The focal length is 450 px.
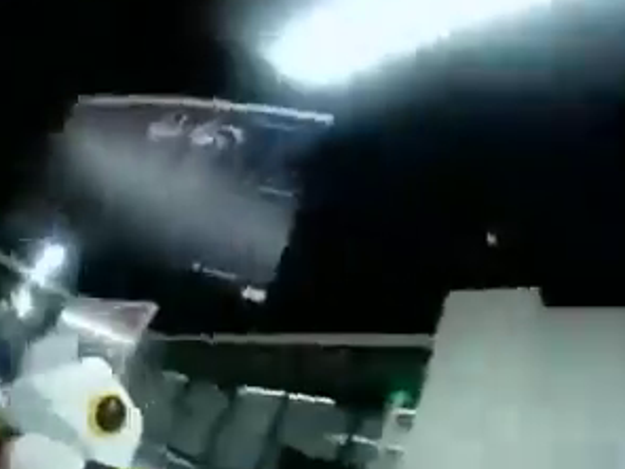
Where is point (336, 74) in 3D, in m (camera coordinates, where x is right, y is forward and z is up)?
(0.138, 1.973, 0.740)

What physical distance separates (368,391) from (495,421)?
1.670 metres

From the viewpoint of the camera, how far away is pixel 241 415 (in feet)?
14.572

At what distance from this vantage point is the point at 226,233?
62.4 cm

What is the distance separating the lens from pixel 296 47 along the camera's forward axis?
1914 millimetres

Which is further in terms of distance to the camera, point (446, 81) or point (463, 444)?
point (463, 444)

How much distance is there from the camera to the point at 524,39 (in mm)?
1485

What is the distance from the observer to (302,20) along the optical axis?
1.788 meters

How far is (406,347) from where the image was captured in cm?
376.7

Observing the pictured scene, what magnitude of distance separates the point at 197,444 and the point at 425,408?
313.7 centimetres

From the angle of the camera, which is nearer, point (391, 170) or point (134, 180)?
point (134, 180)

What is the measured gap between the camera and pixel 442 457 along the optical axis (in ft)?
7.428

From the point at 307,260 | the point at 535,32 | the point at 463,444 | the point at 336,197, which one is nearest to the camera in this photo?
the point at 535,32

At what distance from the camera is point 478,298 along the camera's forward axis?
2.805 metres

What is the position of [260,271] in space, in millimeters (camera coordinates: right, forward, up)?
(-69, 589, -49)

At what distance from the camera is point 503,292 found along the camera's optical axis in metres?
2.708

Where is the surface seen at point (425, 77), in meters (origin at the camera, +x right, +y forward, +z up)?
(0.510, 1.835, 0.702)

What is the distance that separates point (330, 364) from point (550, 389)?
2327mm

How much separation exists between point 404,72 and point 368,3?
37.9 cm

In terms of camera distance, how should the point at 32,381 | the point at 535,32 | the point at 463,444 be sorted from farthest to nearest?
1. the point at 463,444
2. the point at 535,32
3. the point at 32,381

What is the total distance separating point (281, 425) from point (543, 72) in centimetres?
378.0

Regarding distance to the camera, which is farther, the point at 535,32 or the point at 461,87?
the point at 461,87

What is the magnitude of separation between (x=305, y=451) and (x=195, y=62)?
3.303m
